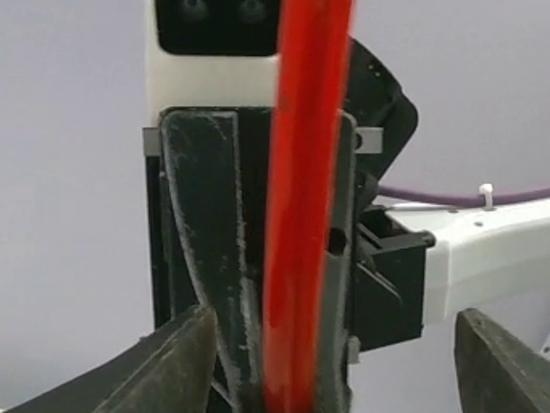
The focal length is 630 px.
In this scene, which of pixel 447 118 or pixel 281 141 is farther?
pixel 447 118

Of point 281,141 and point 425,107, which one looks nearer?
point 281,141

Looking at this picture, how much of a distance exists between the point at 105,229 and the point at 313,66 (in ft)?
2.01

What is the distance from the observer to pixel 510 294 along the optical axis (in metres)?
0.35

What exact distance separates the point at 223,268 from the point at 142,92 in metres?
0.51

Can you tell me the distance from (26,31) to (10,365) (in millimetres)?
360

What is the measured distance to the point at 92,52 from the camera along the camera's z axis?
2.110 ft

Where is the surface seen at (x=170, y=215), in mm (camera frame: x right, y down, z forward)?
(-32, 3, 199)

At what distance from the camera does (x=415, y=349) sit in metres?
0.78

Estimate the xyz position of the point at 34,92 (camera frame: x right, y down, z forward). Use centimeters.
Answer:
(-23.3, -11.1, 65.0)

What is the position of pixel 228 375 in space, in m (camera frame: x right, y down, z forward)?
(-0.013, 0.046, 0.172)

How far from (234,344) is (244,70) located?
9.3cm

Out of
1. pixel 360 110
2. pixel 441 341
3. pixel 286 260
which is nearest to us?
pixel 286 260

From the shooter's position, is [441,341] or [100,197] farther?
[441,341]

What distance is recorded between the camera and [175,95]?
8.32 inches

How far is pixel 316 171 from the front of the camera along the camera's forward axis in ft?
0.40

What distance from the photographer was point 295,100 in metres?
0.12

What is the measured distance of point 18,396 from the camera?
2.417 feet

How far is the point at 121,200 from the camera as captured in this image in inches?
27.07

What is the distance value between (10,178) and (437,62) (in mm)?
459

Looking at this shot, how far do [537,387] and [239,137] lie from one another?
0.12 meters

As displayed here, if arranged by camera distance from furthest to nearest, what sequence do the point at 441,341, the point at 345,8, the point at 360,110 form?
the point at 441,341
the point at 360,110
the point at 345,8

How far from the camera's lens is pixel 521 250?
1.129ft
